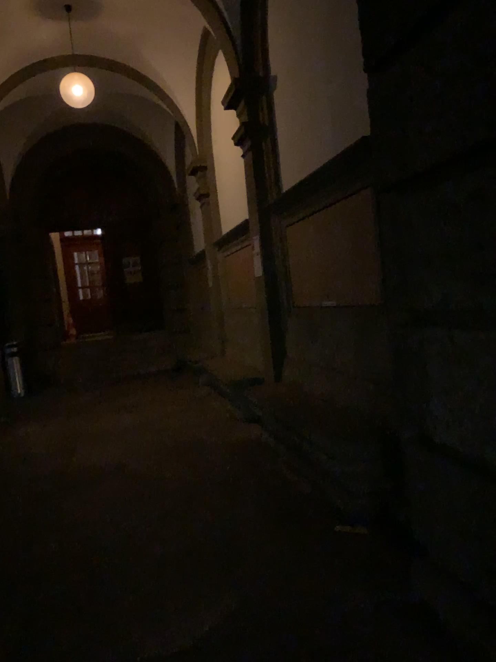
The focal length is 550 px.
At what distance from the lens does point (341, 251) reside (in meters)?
4.08

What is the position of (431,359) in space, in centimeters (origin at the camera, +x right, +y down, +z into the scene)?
(71, 14, 213)

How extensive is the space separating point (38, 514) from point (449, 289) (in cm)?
329

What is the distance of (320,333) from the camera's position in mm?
4555

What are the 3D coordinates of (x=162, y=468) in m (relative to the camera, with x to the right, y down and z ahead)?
(-0.71, 1.23, 4.70)

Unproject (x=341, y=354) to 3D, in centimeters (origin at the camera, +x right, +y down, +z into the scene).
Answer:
(72, 23, 422)

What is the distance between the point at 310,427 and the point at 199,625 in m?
1.97

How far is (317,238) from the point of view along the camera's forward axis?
14.6 ft

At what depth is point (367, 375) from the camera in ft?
12.2

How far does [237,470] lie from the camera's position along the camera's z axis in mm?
4453

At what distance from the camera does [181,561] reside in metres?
3.00

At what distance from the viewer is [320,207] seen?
14.3ft

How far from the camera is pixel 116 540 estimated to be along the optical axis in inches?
132

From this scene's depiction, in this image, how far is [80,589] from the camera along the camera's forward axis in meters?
2.81
